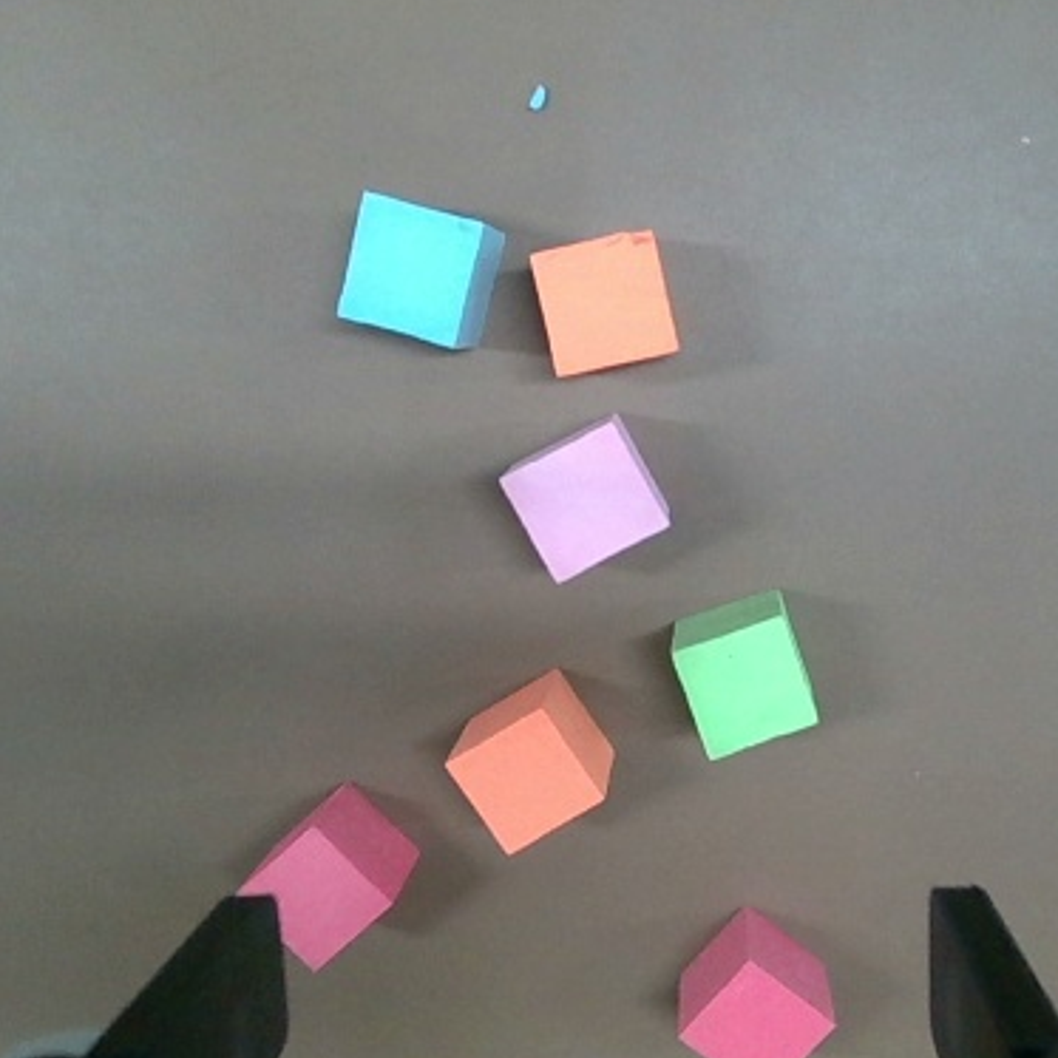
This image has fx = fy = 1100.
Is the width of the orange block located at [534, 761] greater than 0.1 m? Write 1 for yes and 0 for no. 0
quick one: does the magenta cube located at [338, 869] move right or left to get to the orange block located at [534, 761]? Right.
